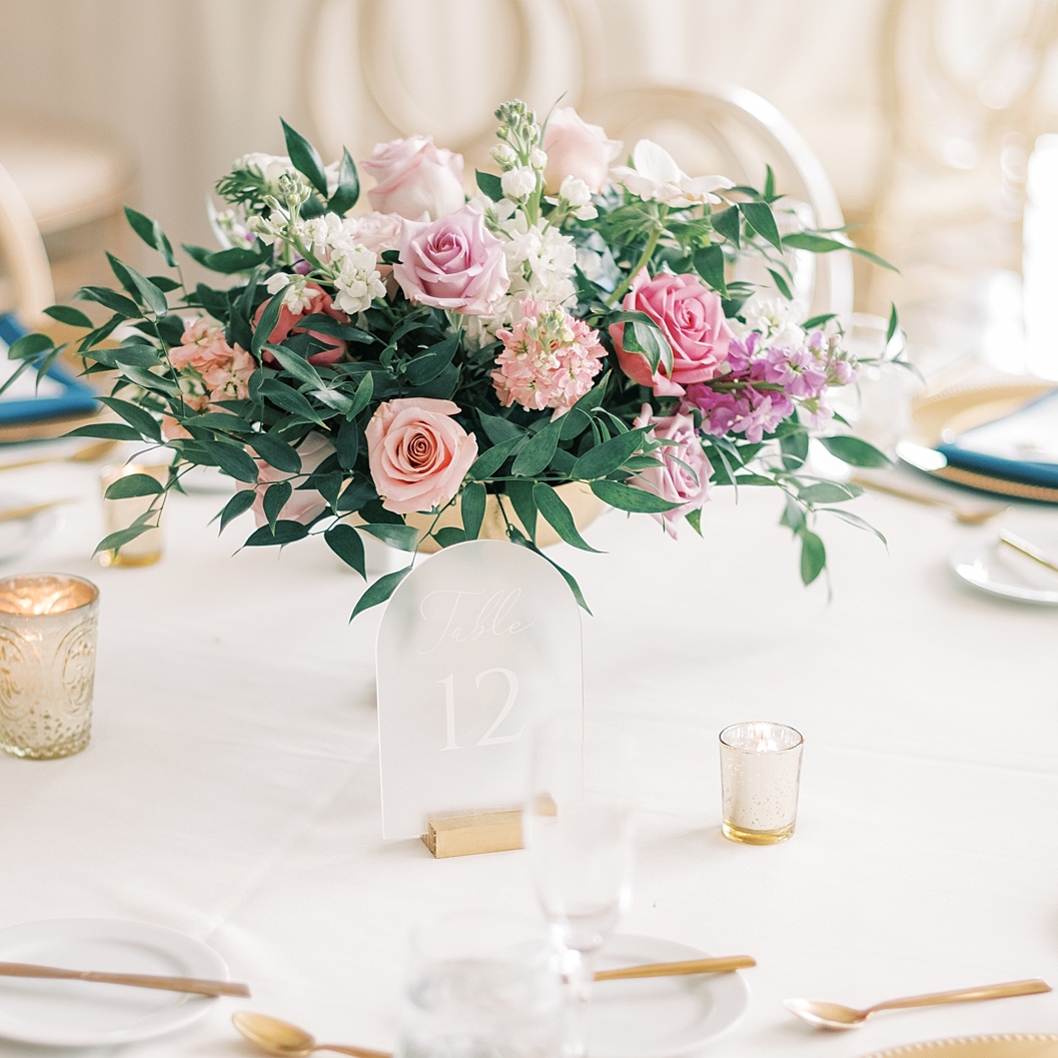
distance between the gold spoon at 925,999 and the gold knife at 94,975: 0.50 meters
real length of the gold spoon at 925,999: 0.16 meters
